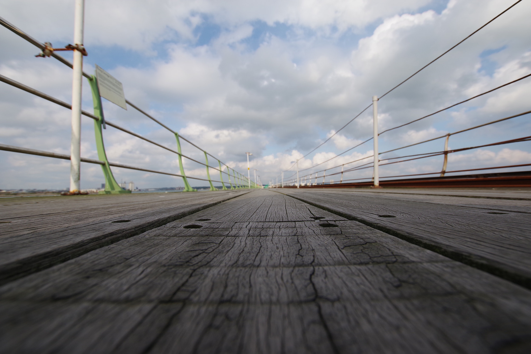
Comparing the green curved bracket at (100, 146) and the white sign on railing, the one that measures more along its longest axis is the green curved bracket.
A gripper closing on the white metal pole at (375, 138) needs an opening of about 0.06 metres.
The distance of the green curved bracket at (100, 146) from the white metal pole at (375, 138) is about 3.21 metres.
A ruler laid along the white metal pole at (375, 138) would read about 1.25 metres.
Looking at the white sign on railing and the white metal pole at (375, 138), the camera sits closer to the white sign on railing.
